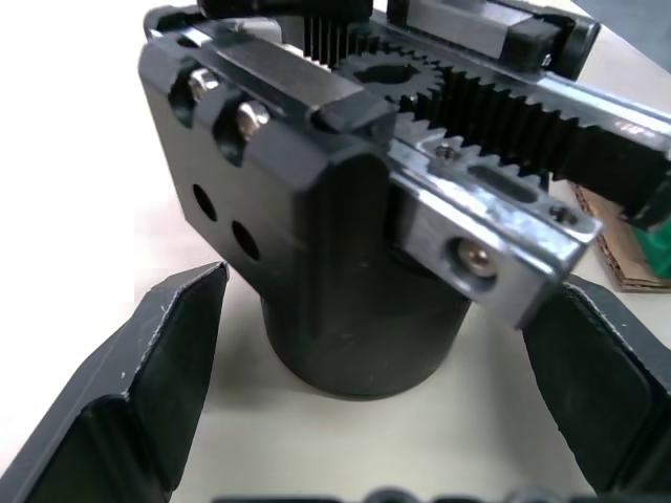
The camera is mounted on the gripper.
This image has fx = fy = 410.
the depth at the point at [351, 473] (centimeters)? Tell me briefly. In this image, the depth of the point at [351, 473] is roughly 7.8 centimeters.
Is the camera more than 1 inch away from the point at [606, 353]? yes
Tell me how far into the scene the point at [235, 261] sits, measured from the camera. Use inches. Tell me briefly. Relative to the camera, the point at [235, 261] sits at a depth of 2.9 inches.
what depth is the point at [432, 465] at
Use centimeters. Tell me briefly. The depth of the point at [432, 465] is 7.9 centimeters.
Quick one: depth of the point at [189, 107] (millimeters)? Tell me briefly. The camera sees the point at [189, 107] at a depth of 63 millimeters.
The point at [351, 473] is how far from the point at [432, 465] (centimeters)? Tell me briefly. The point at [351, 473] lies at a distance from the point at [432, 465] of about 1.6 centimeters.
